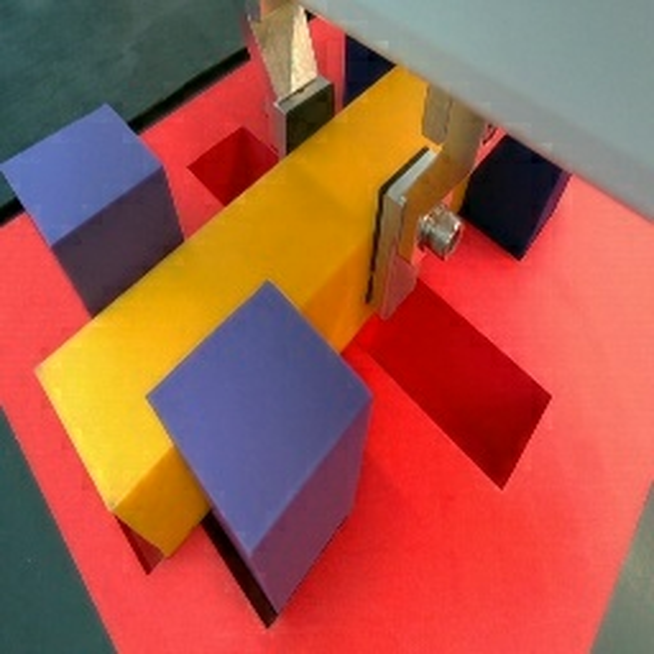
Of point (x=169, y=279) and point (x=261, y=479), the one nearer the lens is point (x=261, y=479).
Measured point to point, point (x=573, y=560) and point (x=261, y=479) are 0.098 metres apart.
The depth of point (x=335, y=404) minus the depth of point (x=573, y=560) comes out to -0.039 metres.
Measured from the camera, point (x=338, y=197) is 0.122 metres away.
